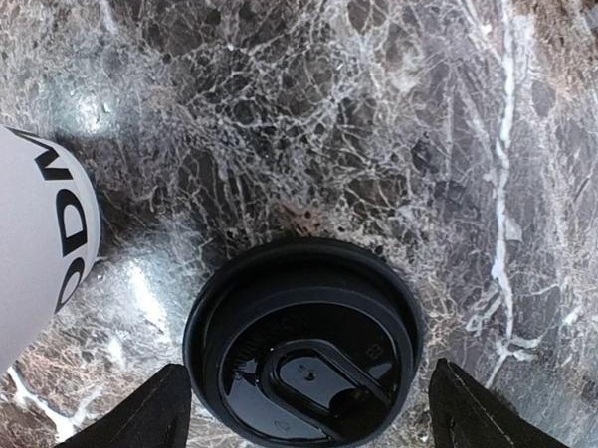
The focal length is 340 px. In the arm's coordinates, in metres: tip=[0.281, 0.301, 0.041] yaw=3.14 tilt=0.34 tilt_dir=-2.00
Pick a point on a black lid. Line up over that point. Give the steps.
Black lid: pixel (303, 336)
Where the gripper would land: (305, 364)
Offset right in the picture ≈ -0.001 m
Offset up in the picture ≈ 0.011 m
Picture right, in the arm's axes = (cos(yaw), sin(yaw)) = (cos(3.14), sin(3.14)) = (-1.000, 0.002)
Picture up, in the arm's axes = (-sin(yaw), cos(yaw)) = (-0.002, -1.000)
Move = offset right · picture right + offset up · picture up = -0.001 · (-1.000, 0.002) + 0.011 · (-0.002, -1.000) = (0.001, -0.011) m
Target = tip + move = (0.281, 0.301) + (0.001, -0.011) = (0.282, 0.290) m
Distance to move = √(0.001² + (-0.011)²) = 0.011 m
Already lined up (within 0.02 m)? 0.011 < 0.02, so yes
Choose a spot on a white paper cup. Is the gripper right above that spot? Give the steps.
White paper cup: pixel (50, 212)
Where the gripper would land: (305, 364)
Offset right in the picture ≈ -0.068 m
Offset up in the picture ≈ 0.055 m
Picture right, in the arm's axes = (cos(yaw), sin(yaw)) = (cos(3.14), sin(3.14)) = (-1.000, 0.002)
Picture up, in the arm's axes = (-sin(yaw), cos(yaw)) = (-0.002, -1.000)
Move = offset right · picture right + offset up · picture up = -0.068 · (-1.000, 0.002) + 0.055 · (-0.002, -1.000) = (0.068, -0.055) m
Target = tip + move = (0.281, 0.301) + (0.068, -0.055) = (0.349, 0.246) m
Distance to move = √(0.068² + (-0.055)²) = 0.087 m
Lined up (within 0.02 m)? 0.087 ≥ 0.02, so no
